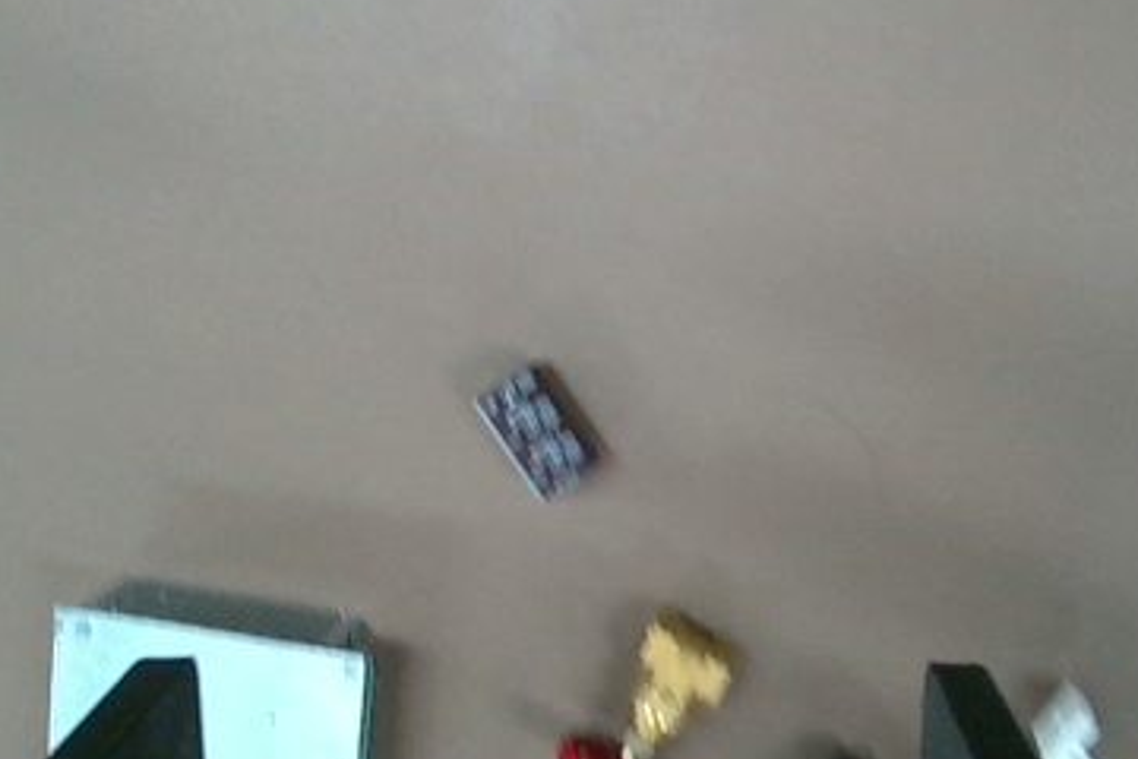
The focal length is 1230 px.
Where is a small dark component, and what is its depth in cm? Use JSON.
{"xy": [535, 419], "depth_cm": 46.6}
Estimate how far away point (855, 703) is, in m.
0.486
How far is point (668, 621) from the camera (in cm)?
48.1
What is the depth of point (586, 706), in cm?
50.0
